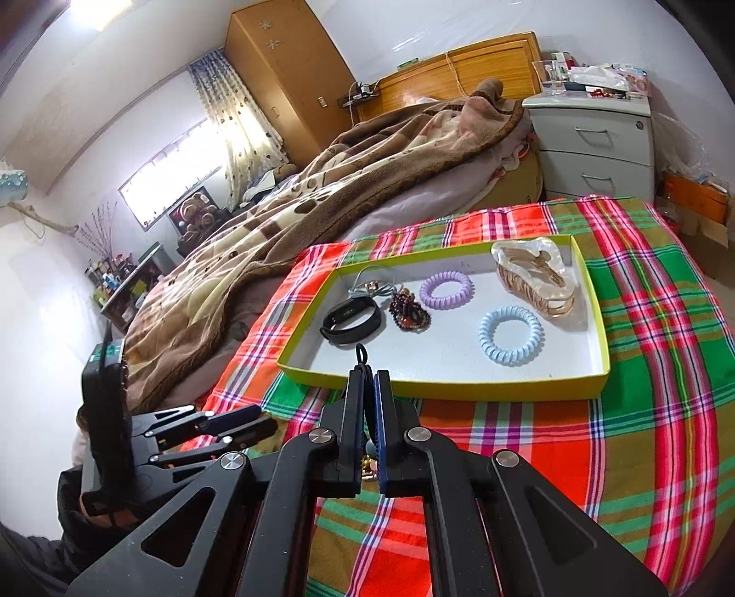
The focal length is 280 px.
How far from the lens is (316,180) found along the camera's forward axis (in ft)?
3.497

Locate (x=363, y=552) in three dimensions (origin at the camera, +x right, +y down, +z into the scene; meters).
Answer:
(-0.001, 0.160, 0.134)

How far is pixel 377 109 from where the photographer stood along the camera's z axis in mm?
1604

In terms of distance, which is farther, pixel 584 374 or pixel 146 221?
pixel 146 221

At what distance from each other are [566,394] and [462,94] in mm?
1436

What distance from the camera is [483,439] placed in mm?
164

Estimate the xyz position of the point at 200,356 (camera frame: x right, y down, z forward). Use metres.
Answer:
(-0.351, 0.101, 0.522)

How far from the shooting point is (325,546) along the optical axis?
5.77 inches

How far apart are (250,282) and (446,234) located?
404 mm

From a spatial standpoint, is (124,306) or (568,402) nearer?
(568,402)

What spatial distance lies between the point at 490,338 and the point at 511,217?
0.188m

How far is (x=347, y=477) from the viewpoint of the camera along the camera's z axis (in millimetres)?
66

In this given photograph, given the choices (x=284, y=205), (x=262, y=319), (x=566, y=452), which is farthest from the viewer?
(x=284, y=205)

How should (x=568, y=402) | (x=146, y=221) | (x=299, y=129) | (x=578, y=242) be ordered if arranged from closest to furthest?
(x=568, y=402), (x=578, y=242), (x=299, y=129), (x=146, y=221)

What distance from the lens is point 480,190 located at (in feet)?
2.104

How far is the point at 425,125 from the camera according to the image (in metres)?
0.915

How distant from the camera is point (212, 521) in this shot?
42 mm

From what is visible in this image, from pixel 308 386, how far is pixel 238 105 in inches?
107.40

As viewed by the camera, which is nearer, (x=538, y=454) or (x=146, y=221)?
(x=538, y=454)

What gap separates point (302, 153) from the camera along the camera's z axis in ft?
6.686

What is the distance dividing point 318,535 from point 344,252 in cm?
38.1

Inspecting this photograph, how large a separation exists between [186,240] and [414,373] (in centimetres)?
228.3

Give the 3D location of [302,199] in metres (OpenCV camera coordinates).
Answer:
(-0.217, -0.374, 0.910)
